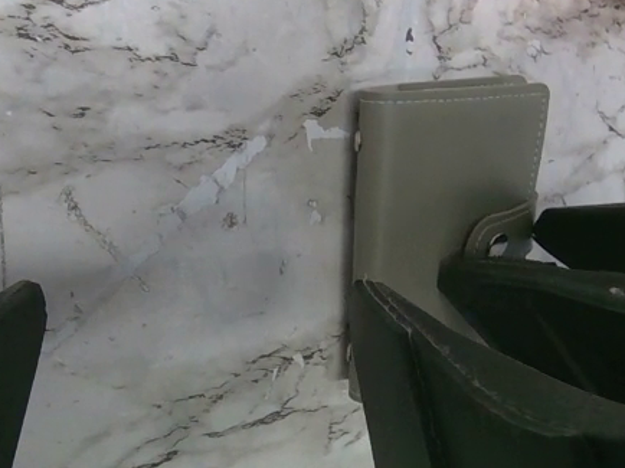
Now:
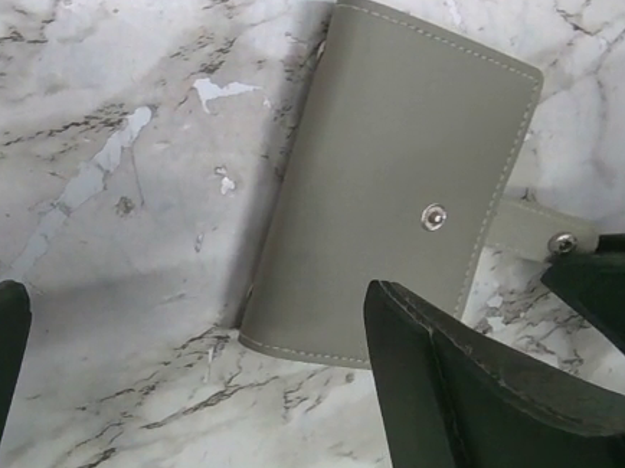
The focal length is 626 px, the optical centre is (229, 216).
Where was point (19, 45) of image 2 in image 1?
[174, 64]
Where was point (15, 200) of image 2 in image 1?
[143, 199]
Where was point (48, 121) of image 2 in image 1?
[183, 134]
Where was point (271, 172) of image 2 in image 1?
[350, 212]
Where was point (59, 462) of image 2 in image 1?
[128, 456]
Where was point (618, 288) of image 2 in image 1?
moved
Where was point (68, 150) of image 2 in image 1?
[194, 162]
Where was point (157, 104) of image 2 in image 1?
[272, 135]
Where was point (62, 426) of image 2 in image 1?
[138, 420]
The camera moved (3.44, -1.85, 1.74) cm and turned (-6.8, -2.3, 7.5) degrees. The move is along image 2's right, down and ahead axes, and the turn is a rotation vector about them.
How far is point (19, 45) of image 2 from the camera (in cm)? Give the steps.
Match in image 1: (174, 64)
Lens distortion: small
Corrected for the turn = (174, 64) rotated by (6.8, 2.3, -7.5) degrees = (173, -9)
Shift in x = 173 - 19 = 154 px
Pixels from centre = 173 - 229 = -56 px
Depth = (focal length * move right - pixels from centre * move ahead) / shift = (626 * 3.44 - (-56) * 1.74) / 154 = (2153.44 - (-97.44)) / 154 = 2250.88 / 154 = 14.6 cm
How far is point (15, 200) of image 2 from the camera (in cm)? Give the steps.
Match in image 1: (143, 199)
Lens distortion: small
Corrected for the turn = (143, 199) rotated by (6.8, 2.3, -7.5) degrees = (161, 134)
Shift in x = 161 - 15 = 146 px
Pixels from centre = 161 - 229 = -68 px
Depth = (focal length * move right - pixels from centre * move ahead) / shift = (626 * 3.44 - (-68) * 1.74) / 146 = (2153.44 - (-118.32)) / 146 = 2271.76 / 146 = 15.6 cm
